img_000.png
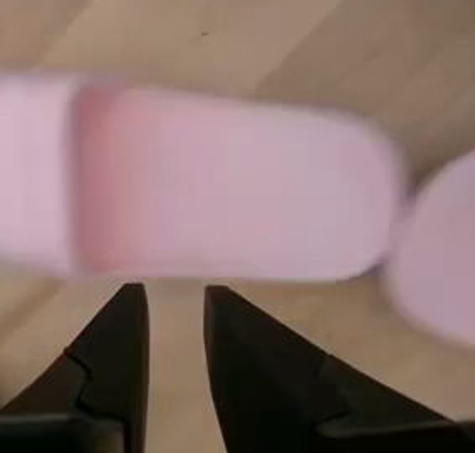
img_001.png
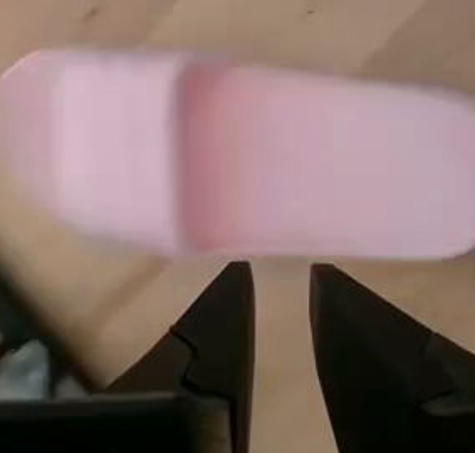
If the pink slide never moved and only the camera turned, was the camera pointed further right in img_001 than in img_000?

No

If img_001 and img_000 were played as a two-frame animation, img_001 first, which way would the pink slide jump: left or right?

Left

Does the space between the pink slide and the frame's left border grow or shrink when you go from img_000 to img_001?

Grow

